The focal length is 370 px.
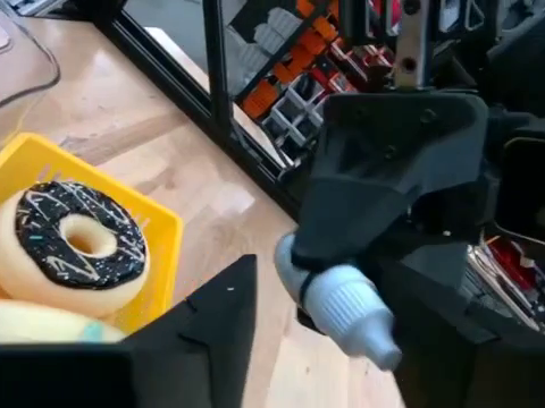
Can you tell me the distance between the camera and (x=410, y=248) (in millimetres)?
126

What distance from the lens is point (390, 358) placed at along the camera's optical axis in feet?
0.274

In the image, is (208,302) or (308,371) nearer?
(208,302)

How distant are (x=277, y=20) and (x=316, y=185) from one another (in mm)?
2442

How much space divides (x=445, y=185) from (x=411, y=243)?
0.89 inches

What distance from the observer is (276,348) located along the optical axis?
0.327m

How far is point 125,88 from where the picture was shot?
0.427 metres

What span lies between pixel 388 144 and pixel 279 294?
287 millimetres

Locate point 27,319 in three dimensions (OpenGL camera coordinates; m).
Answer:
(-0.074, -0.035, -0.110)

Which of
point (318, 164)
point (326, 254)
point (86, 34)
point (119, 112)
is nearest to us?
point (326, 254)

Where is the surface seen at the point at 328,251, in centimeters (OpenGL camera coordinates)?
(1.5, -1.3, -9.8)

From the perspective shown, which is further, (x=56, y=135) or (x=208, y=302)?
(x=56, y=135)

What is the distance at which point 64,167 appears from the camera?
22.2 cm

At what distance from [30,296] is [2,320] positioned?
0.058 metres

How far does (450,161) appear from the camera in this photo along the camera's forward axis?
0.121 meters

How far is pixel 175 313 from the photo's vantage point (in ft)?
0.225

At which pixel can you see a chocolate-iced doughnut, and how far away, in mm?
[70, 245], 181 mm

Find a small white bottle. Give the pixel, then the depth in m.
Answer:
[349, 308], 0.089 m

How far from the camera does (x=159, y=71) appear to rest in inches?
18.83
